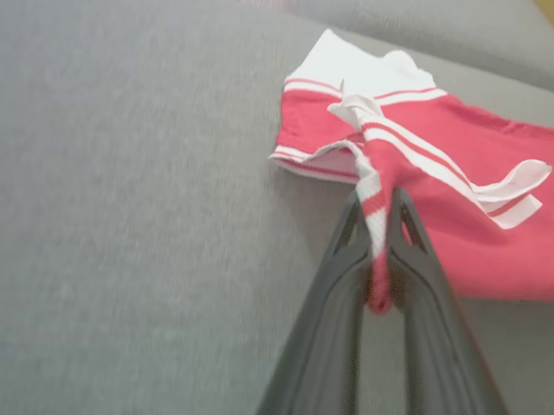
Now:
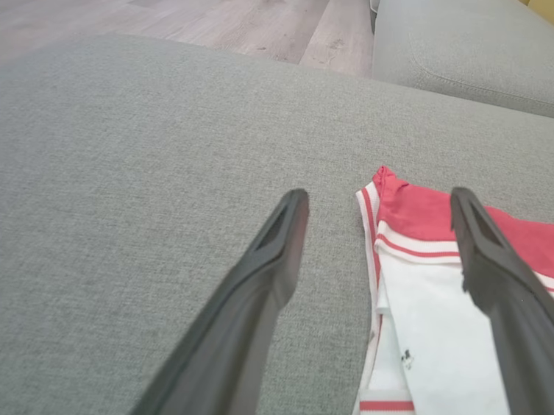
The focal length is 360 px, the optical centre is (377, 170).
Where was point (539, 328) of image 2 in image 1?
on the gripper
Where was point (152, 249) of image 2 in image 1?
[24, 260]
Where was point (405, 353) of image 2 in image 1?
moved
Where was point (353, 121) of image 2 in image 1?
[272, 79]
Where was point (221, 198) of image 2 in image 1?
[109, 188]
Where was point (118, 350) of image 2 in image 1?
out of view
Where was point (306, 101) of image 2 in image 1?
[216, 51]
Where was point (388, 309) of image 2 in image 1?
moved
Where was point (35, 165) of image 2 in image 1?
out of view
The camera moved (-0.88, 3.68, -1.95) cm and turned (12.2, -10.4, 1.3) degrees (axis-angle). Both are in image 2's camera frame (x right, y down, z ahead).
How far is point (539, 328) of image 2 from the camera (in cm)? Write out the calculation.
In image 1: it moves with the camera, so can't triangulate
Depth by eye ≈ 6.5 cm
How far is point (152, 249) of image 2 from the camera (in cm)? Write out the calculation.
In image 1: (24, 260)
Lens distortion: too large to triangulate
Depth by eye ≈ 18.8 cm
